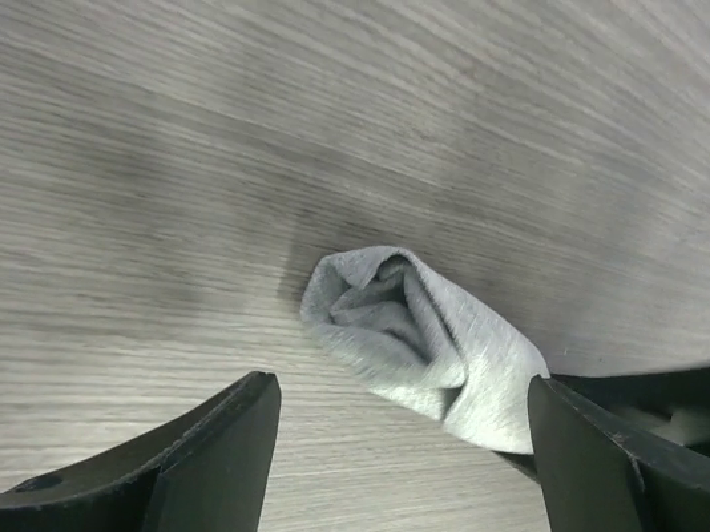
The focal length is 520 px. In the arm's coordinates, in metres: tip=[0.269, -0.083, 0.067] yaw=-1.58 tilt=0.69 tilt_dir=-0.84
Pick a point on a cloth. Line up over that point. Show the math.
Cloth: pixel (430, 349)
Spot straight below the gripper: (330, 321)
Offset right in the picture ≈ 0.023 m
Offset up in the picture ≈ -0.005 m
Picture right, in the arm's axes = (cos(yaw), sin(yaw)) = (cos(-1.58), sin(-1.58)) = (-0.009, -1.000)
Picture up, in the arm's axes = (-sin(yaw), cos(yaw)) = (1.000, -0.009)
Move = offset right × picture right + offset up × picture up = 0.023 × (-0.009, -1.000) + (-0.005) × (1.000, -0.009) = (-0.005, -0.023) m
Target = tip + move = (0.269, -0.083) + (-0.005, -0.023) = (0.264, -0.106) m
Length of the move = √((-0.005)² + (-0.023)²) = 0.024 m
Already lined up (within 0.02 m)? 0.024 ≥ 0.02, so no
